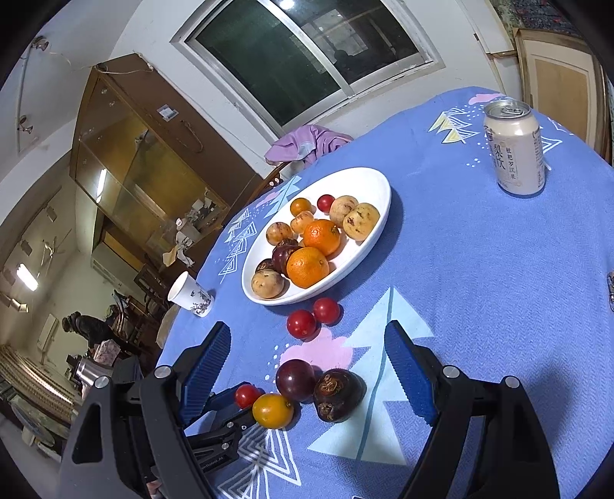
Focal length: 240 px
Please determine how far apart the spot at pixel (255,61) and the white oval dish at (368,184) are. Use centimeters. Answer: 142.0 cm.
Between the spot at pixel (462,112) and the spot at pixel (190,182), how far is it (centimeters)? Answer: 133.8 cm.
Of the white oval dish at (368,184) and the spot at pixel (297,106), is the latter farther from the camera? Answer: Yes.
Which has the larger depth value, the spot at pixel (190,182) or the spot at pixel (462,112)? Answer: The spot at pixel (190,182).
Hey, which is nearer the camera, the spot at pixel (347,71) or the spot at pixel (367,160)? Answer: The spot at pixel (367,160).
